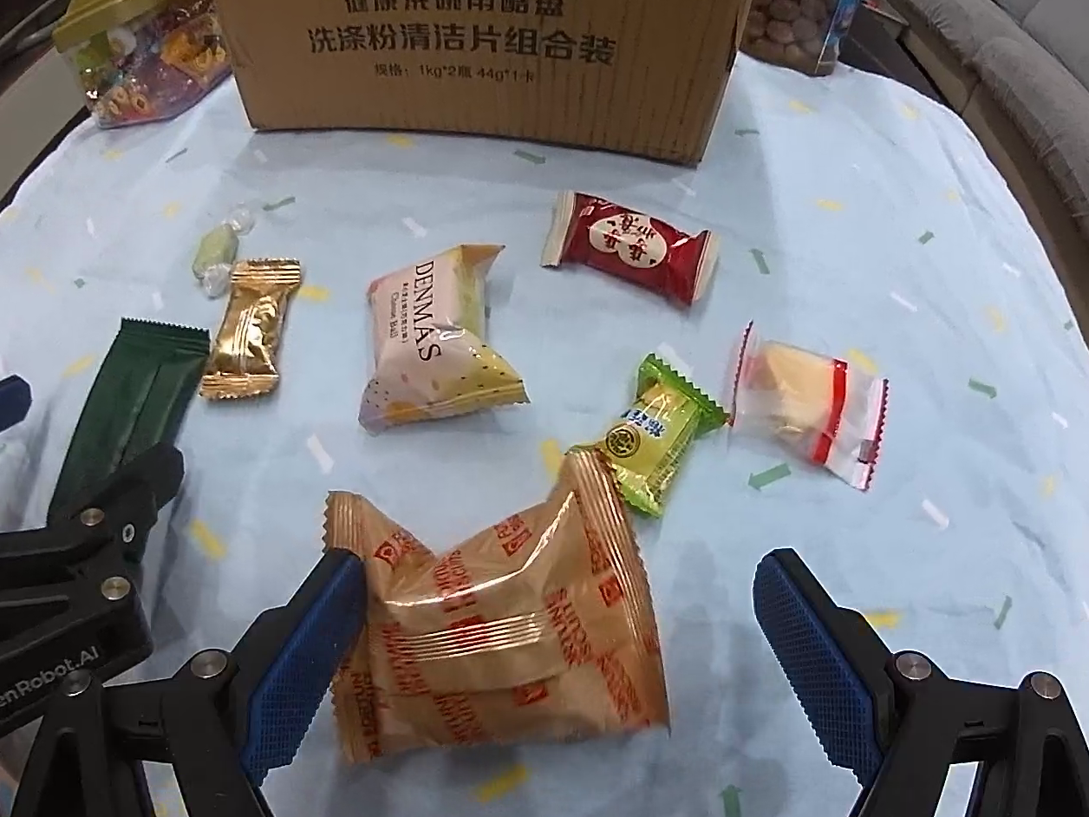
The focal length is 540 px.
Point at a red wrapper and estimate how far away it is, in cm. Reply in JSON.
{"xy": [594, 232], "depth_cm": 17.7}
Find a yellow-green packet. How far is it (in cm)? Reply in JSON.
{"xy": [647, 443], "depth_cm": 14.6}
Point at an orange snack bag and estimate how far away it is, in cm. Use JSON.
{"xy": [526, 635], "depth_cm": 10.1}
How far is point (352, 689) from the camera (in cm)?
10.1
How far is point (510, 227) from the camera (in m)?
0.20
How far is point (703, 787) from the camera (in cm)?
11.1
